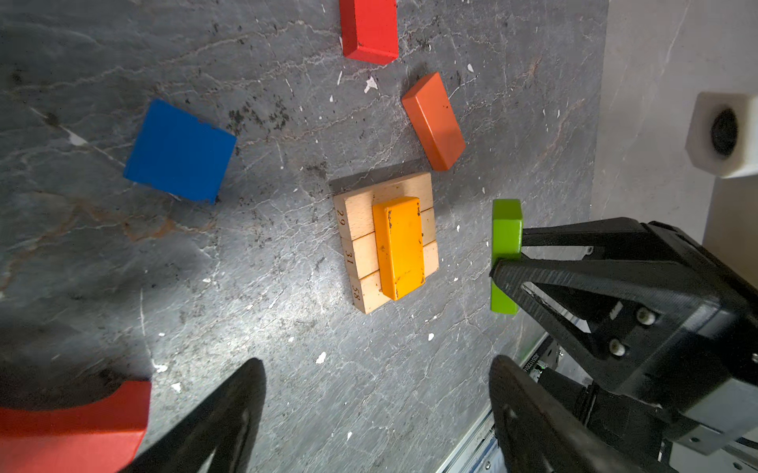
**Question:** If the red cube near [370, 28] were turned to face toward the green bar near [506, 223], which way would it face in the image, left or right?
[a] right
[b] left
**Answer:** [a] right

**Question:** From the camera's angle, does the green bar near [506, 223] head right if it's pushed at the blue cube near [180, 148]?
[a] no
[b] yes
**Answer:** [a] no

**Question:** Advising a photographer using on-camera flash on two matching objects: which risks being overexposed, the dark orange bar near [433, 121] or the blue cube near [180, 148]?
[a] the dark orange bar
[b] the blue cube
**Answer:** [b] the blue cube

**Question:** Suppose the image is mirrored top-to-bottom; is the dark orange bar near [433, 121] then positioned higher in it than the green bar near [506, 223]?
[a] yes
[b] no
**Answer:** [b] no

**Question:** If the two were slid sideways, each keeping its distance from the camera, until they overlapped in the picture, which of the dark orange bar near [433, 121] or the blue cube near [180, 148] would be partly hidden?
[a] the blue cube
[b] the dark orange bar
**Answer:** [b] the dark orange bar

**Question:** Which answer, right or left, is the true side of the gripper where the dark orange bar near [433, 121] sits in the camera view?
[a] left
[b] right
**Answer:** [b] right

